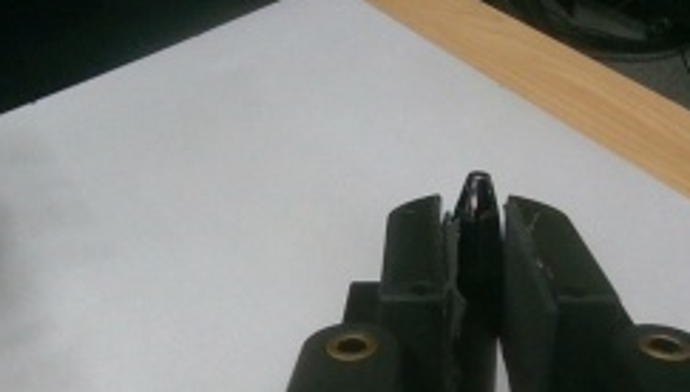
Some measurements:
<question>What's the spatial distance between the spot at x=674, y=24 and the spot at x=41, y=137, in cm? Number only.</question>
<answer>148</answer>
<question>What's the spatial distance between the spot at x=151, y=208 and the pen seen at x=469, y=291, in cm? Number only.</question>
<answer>30</answer>
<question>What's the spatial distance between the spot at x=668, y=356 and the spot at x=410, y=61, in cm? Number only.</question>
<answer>39</answer>
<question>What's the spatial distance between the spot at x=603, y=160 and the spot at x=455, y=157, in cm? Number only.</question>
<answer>9</answer>
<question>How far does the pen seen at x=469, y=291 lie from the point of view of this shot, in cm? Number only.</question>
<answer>10</answer>
